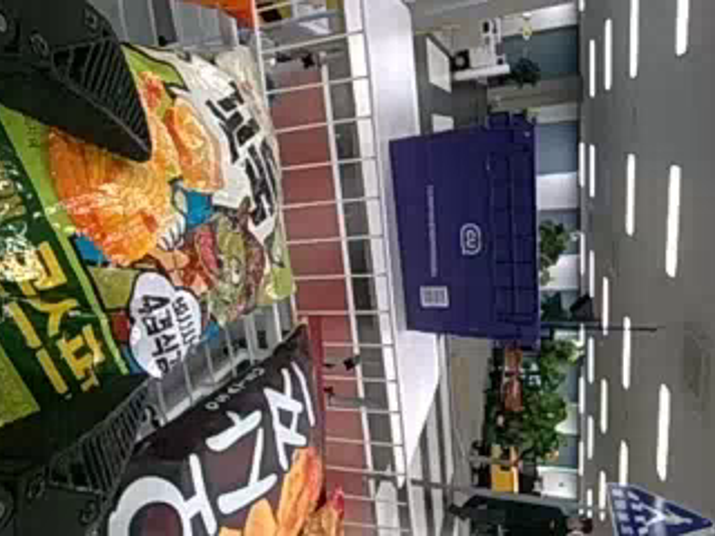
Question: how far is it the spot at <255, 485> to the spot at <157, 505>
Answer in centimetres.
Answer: 6.2 cm.

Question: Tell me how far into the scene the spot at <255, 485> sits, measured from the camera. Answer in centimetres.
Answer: 25.1 cm.

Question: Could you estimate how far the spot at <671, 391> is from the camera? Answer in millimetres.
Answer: 5683 mm.

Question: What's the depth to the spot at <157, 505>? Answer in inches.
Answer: 7.8 in.

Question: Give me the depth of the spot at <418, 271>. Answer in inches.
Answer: 48.3 in.

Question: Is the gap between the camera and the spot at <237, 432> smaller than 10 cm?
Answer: Nope.

